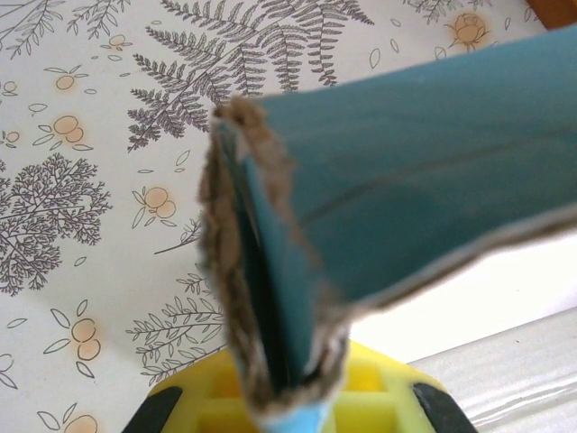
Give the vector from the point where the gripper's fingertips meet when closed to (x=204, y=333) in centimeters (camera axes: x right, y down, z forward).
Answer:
(-3.7, 1.3, 4.8)

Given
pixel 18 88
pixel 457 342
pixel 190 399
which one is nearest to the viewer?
pixel 190 399

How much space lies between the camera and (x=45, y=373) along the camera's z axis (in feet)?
0.448

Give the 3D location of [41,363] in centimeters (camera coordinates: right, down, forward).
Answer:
(-9.9, 5.8, 13.7)

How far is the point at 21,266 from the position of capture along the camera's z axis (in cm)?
14.8

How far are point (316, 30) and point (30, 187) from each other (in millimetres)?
160

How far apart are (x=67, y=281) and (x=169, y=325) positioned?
0.157ft

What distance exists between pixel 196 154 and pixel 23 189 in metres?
0.079

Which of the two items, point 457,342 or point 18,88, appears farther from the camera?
point 18,88

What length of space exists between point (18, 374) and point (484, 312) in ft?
0.610

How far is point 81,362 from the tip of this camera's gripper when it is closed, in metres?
0.099

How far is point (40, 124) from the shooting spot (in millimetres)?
167

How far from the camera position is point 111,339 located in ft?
0.460

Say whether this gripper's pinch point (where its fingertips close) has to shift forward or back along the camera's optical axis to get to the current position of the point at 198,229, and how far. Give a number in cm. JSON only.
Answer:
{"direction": "forward", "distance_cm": 6.0}

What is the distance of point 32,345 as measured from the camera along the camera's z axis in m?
0.139

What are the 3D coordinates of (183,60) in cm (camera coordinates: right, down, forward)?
(-5.5, -8.0, 17.8)

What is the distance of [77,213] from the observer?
0.155m

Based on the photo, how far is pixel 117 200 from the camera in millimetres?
157

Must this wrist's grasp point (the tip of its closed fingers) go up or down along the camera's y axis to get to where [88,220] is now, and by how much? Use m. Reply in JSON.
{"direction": "up", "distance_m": 0.033}

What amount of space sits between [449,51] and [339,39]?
0.190 feet

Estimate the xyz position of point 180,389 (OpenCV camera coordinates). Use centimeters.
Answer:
(-2.0, 3.1, 6.3)

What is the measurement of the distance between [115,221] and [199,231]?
38 millimetres

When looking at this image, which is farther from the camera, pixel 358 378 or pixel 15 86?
pixel 15 86

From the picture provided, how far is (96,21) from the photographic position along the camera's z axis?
185 millimetres

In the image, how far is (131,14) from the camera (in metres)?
0.186

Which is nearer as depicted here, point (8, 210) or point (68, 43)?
point (8, 210)

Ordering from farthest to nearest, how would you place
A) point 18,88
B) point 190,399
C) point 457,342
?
point 18,88 → point 457,342 → point 190,399
